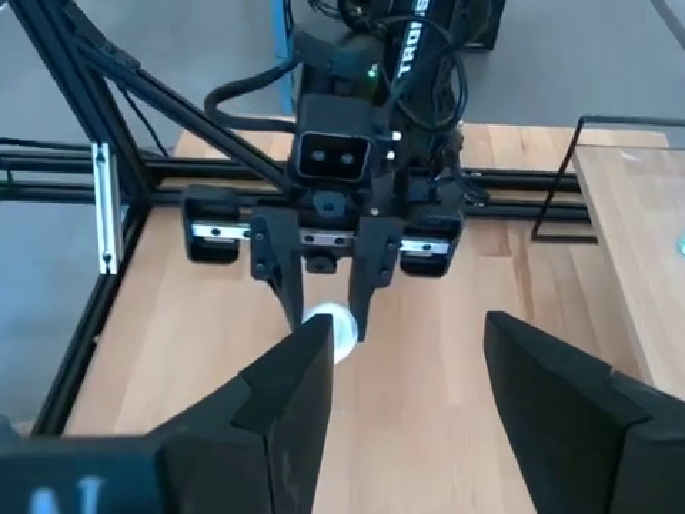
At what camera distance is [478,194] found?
1.956 ft

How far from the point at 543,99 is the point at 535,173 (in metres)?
1.774

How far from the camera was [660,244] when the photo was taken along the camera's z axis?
389 millimetres

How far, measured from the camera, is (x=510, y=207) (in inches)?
23.18

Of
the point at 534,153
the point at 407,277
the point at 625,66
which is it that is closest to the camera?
the point at 407,277

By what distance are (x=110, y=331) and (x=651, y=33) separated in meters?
3.038

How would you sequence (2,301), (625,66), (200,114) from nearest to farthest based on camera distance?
1. (200,114)
2. (2,301)
3. (625,66)

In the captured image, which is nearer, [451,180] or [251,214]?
[251,214]

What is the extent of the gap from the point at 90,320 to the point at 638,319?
1.820ft

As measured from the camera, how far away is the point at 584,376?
0.069 meters

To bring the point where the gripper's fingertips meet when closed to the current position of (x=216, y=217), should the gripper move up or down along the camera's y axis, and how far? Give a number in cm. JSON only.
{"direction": "up", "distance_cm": 4.3}

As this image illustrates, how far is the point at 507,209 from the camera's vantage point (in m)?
0.589

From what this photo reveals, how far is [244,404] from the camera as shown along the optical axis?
0.207 feet

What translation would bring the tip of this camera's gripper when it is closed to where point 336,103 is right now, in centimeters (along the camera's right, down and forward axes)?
(-2.1, -11.1, 16.9)

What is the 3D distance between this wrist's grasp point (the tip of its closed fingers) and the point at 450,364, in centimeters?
40.4

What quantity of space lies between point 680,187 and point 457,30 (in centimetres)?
26.9

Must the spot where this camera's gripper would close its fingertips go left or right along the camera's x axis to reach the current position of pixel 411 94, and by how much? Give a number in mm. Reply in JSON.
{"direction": "right", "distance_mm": 44}

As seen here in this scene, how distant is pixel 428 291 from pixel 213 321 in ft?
0.825

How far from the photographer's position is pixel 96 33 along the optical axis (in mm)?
442

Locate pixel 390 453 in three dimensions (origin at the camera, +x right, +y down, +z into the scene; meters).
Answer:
(0.047, 0.189, 0.439)

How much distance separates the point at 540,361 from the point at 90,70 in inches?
20.61

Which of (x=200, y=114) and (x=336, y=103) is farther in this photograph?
(x=200, y=114)

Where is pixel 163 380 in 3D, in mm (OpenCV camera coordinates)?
(-187, 130, 492)

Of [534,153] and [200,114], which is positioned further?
[534,153]

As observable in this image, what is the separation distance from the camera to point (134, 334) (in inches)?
20.63

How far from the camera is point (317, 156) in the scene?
28.1 cm

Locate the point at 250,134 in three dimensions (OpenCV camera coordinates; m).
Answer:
(-0.140, -0.188, 0.709)
